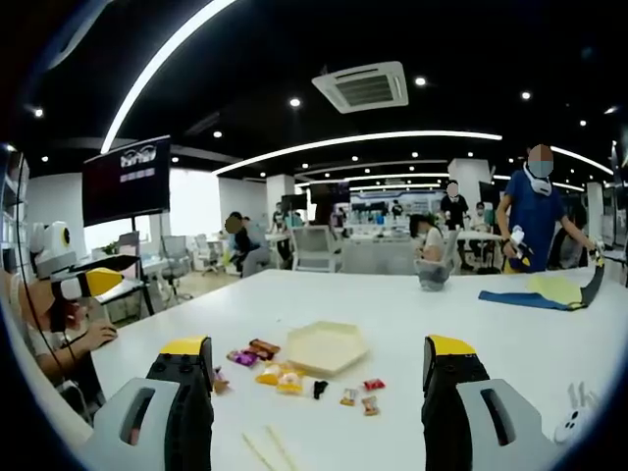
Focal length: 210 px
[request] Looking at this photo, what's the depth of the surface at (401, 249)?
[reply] around 119.6 centimeters
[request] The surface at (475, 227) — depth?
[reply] around 317.0 centimeters
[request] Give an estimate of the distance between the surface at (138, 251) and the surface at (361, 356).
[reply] around 100.6 centimeters
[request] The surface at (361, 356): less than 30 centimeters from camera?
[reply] nope
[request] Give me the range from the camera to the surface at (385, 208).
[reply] around 562.7 centimeters
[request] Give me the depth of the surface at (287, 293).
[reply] around 90.0 centimeters
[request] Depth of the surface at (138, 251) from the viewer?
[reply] around 70.4 centimeters
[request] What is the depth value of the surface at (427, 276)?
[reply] around 78.7 centimeters
